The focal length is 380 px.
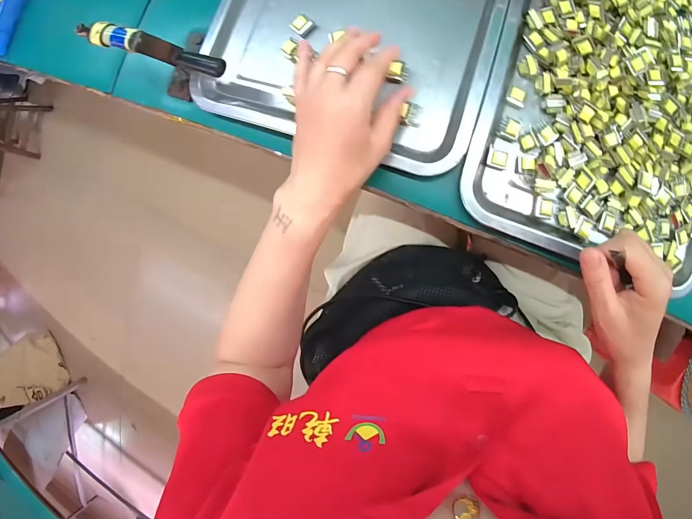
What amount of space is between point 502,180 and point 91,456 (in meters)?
2.19

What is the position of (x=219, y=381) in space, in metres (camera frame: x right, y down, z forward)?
(-0.110, 0.109, 0.310)

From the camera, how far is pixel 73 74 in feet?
1.34

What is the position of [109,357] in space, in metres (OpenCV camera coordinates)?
(-1.045, 0.459, 1.416)

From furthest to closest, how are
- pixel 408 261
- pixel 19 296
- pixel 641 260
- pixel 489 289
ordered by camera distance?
pixel 19 296, pixel 408 261, pixel 489 289, pixel 641 260

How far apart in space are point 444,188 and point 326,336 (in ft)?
0.78

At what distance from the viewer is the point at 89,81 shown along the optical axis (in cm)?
40.4

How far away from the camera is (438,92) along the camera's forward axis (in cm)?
32.8

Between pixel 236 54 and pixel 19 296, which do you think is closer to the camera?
pixel 236 54

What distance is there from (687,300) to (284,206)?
43.4 centimetres

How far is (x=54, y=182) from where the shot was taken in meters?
1.34

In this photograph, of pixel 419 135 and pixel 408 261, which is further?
pixel 408 261

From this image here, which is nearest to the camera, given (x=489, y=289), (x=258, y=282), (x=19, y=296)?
(x=258, y=282)

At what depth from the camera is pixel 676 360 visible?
2.182 feet

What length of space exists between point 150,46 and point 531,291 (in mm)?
504

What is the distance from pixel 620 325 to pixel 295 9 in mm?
414

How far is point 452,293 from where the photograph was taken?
0.40m

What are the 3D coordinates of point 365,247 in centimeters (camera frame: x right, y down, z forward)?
(2.6, -1.6, 50.9)

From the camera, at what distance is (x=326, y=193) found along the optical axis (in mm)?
284

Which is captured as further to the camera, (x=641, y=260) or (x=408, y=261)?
(x=408, y=261)

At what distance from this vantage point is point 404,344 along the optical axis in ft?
0.90

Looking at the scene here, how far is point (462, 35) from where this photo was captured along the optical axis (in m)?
0.31

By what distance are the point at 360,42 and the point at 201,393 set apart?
0.33 m
